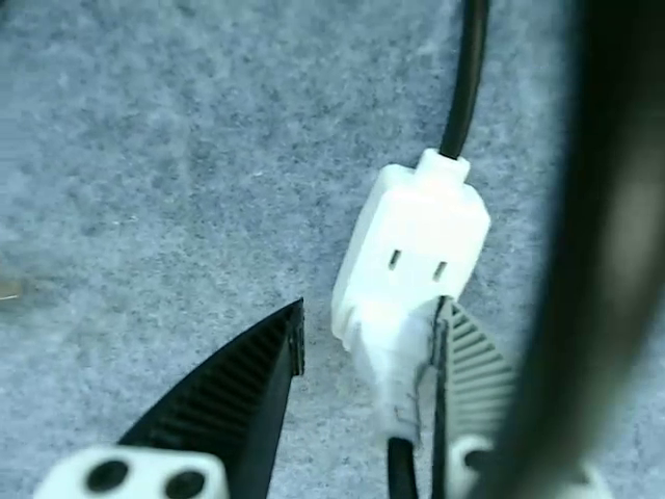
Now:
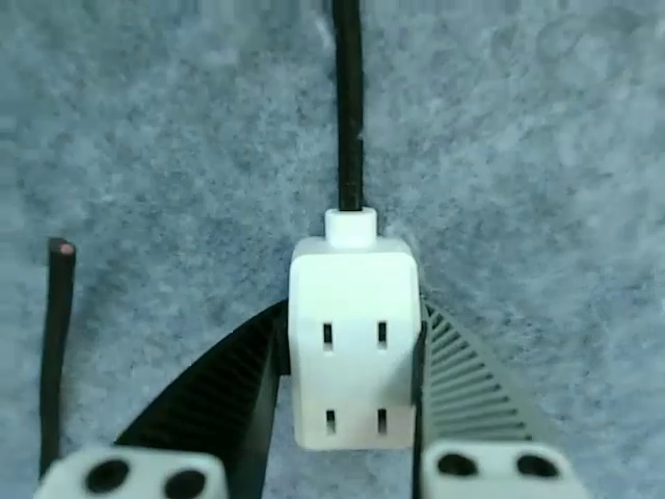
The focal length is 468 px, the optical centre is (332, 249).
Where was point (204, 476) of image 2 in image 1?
on the gripper
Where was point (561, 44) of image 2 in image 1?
out of view
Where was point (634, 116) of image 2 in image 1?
out of view
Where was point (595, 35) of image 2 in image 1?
out of view
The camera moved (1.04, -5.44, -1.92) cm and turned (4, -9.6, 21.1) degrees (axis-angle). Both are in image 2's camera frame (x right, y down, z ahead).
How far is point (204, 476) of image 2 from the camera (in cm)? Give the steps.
In image 1: it moves with the camera, so can't triangulate
Depth by eye ≈ 7.3 cm
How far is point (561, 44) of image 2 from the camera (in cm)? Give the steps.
In image 1: out of view, so can't triangulate
Depth by eye ≈ 9.0 cm
